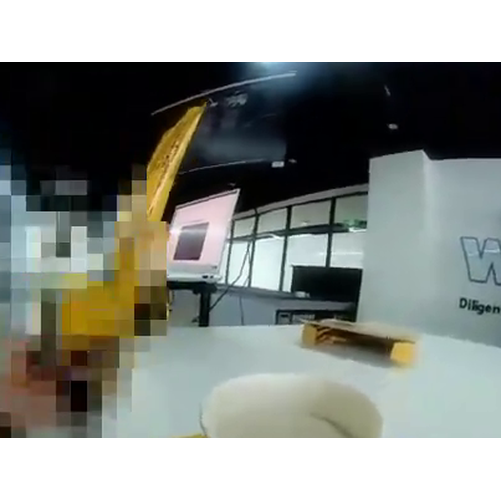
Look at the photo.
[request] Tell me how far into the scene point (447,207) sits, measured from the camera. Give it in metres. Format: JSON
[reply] {"estimate_m": 2.20}
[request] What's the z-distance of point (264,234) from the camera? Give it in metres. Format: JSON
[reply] {"estimate_m": 5.43}
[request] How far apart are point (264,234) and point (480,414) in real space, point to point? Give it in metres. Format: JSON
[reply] {"estimate_m": 5.28}
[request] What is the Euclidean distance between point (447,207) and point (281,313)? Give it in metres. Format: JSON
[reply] {"estimate_m": 2.08}
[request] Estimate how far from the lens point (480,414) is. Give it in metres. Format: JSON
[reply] {"estimate_m": 0.18}
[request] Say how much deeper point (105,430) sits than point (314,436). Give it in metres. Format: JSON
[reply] {"estimate_m": 0.07}
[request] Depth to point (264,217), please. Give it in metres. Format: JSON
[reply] {"estimate_m": 5.56}
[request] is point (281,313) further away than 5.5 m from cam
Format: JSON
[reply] {"estimate": false}
